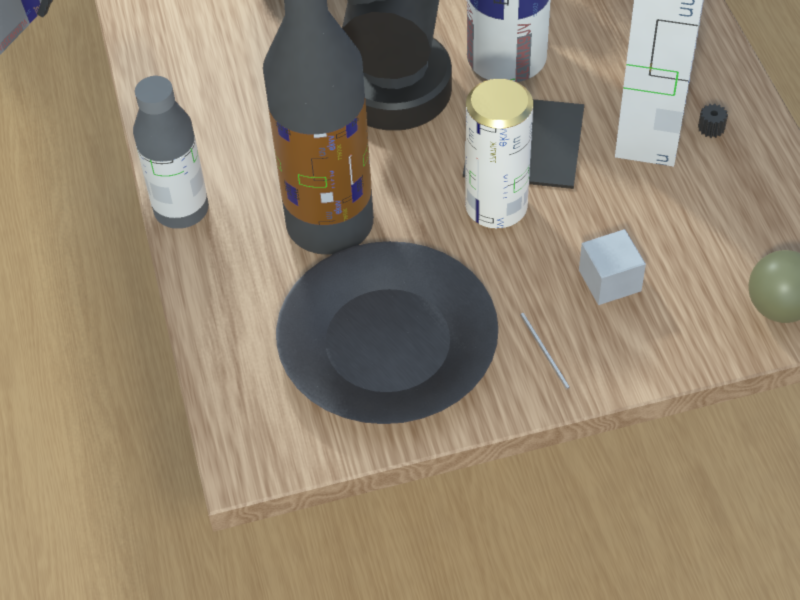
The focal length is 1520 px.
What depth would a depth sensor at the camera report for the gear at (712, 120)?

Close to 4.4 ft.

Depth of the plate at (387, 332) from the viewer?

Looks like 4.0 ft.

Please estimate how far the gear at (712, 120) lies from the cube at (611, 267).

About 0.7 ft.

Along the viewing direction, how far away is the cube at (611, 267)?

4.0 ft, roughly.

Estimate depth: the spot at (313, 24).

Around 3.6 ft.

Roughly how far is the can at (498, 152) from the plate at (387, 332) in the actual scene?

About 0.6 ft.

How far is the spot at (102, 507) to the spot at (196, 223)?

Around 2.6 ft, point to point.

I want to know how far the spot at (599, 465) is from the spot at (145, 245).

~2.5 ft

